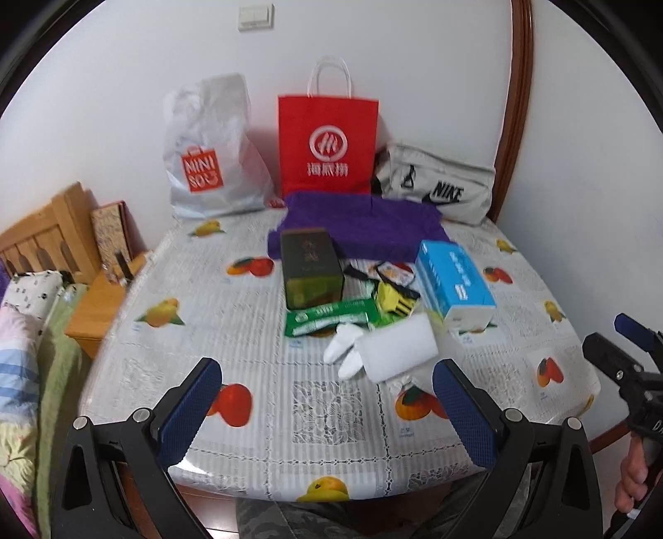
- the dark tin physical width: 7.9 centimetres
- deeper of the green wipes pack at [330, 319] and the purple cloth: the purple cloth
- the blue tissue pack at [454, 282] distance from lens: 34.3 centimetres
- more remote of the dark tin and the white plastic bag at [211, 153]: the white plastic bag
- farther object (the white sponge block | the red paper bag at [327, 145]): the red paper bag
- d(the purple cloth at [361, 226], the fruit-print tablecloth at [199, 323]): 37.7 centimetres
